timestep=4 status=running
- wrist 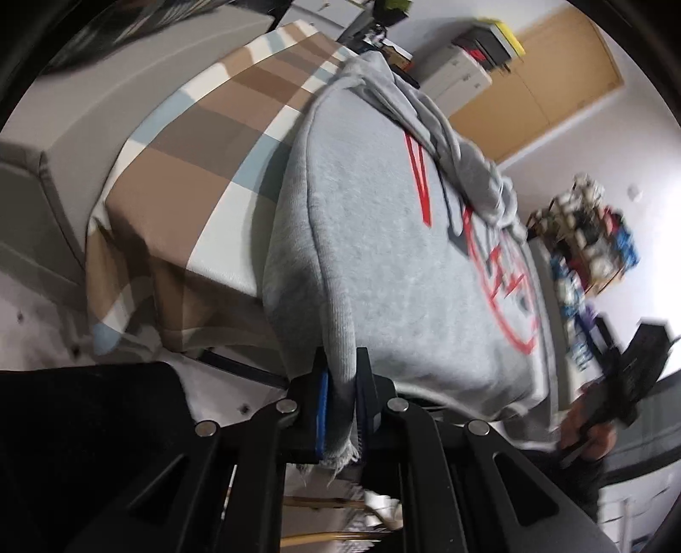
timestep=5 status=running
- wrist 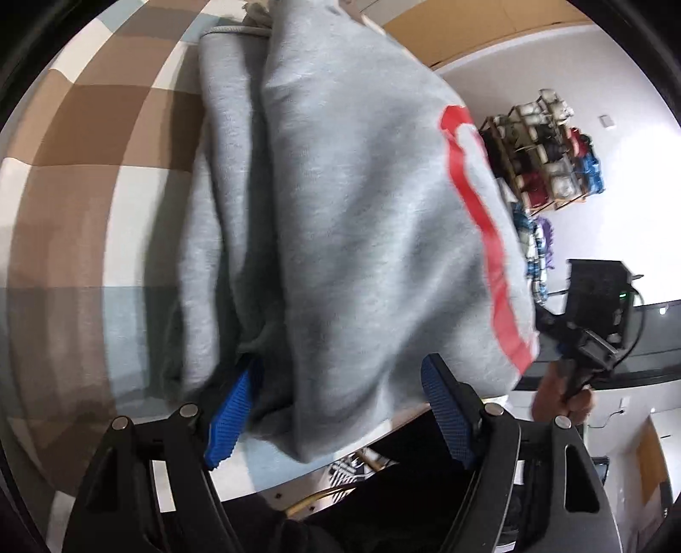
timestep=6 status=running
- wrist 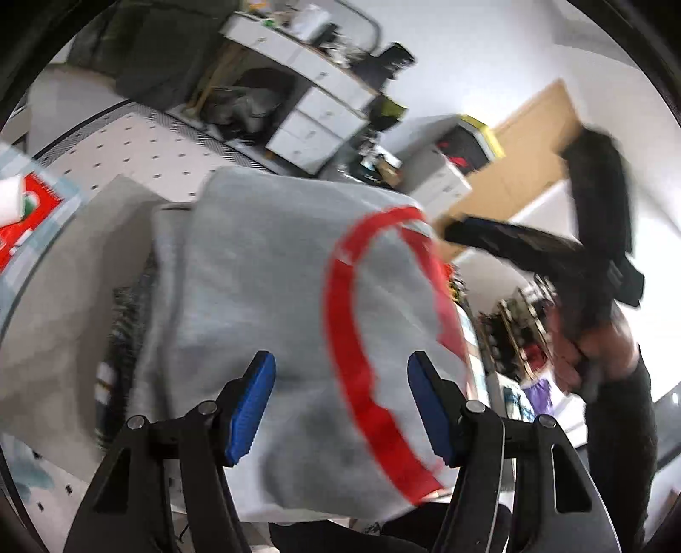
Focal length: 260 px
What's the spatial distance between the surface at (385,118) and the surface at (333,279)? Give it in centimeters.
about 146.1 centimetres
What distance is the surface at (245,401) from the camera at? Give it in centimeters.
about 7.6 centimetres
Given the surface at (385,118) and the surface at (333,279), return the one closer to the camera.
the surface at (333,279)
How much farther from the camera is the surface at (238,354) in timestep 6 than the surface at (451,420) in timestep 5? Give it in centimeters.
3.7 centimetres
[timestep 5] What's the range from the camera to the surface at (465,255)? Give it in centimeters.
about 12.0 centimetres
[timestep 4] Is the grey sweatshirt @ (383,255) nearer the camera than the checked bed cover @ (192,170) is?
no
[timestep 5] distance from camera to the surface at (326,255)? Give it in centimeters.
about 10.4 centimetres
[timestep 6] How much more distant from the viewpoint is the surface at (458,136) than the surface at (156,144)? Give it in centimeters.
about 51.2 centimetres
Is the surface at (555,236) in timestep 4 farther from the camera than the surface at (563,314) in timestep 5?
yes
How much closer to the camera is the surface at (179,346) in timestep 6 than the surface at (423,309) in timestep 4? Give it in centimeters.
4.5 centimetres
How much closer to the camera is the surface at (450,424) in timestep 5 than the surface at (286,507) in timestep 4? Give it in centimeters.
24.8 centimetres
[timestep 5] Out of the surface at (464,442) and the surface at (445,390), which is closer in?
the surface at (464,442)
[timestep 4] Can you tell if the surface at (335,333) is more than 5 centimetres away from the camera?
yes
